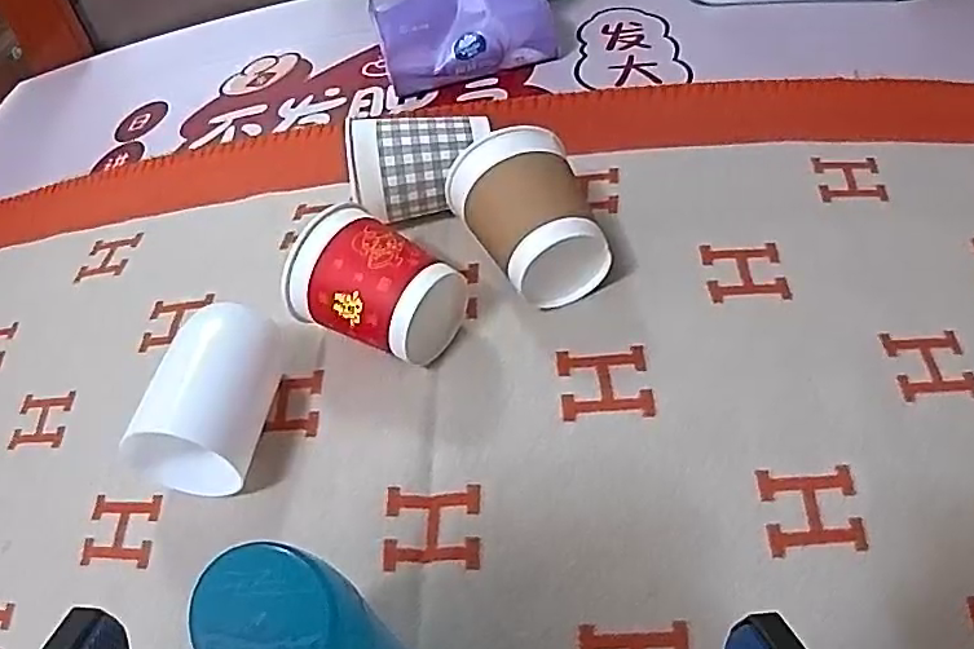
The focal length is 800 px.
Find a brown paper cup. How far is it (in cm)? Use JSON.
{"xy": [516, 193], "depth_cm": 42.4}
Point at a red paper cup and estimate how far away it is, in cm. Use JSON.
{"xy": [358, 281], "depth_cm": 41.4}
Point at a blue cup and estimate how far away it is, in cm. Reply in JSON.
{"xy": [294, 648], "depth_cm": 25.1}
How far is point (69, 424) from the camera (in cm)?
48.9
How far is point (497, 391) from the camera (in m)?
0.425
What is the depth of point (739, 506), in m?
0.352
